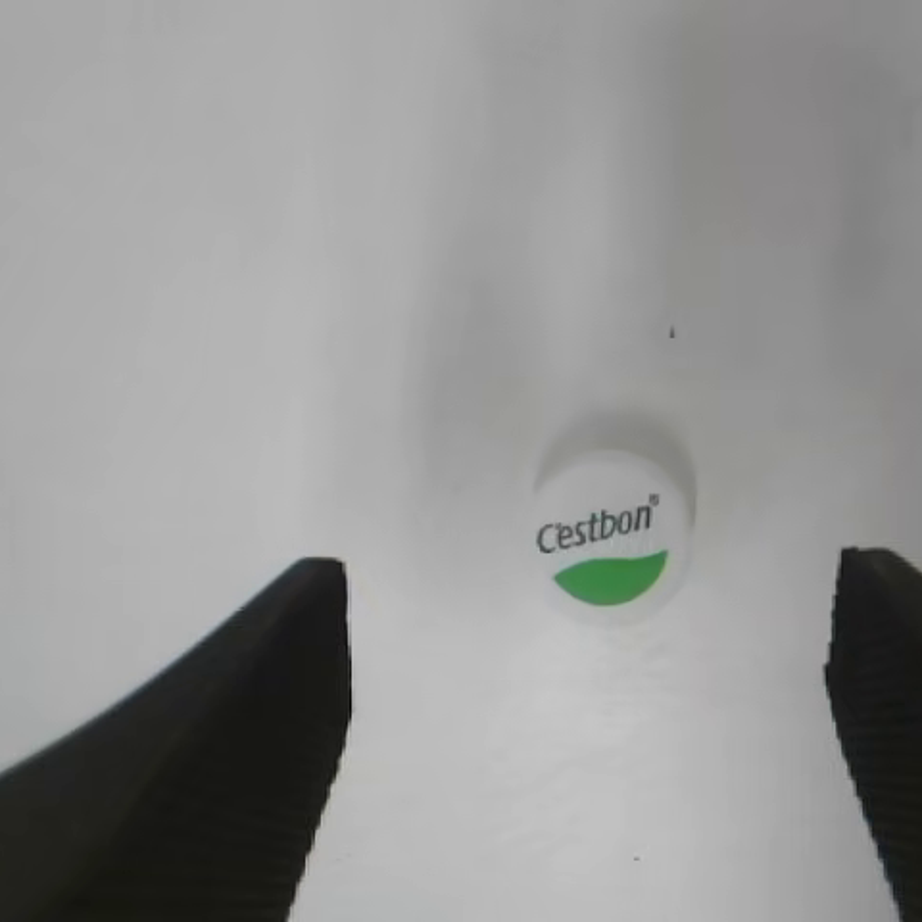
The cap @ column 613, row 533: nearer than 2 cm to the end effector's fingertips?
No.
